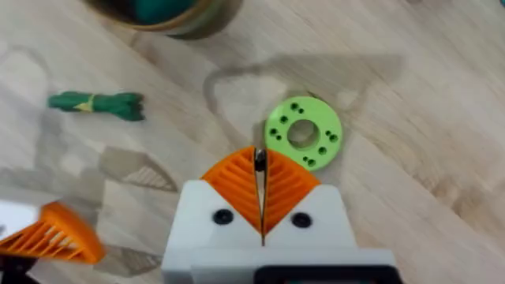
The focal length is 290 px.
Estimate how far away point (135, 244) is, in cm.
40.0
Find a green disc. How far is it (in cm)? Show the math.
Location: (304, 107)
Endpoints: (272, 112), (339, 148)
Span in pixels = √((339 - 272)² + (148 - 112)²) = 76 px
True span ≈ 8.9 cm
Distance from the camera = focal length × true span / span in pixels = 290 × 8.9 / 76 = 34.0 cm
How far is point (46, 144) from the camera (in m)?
0.37
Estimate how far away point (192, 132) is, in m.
0.36
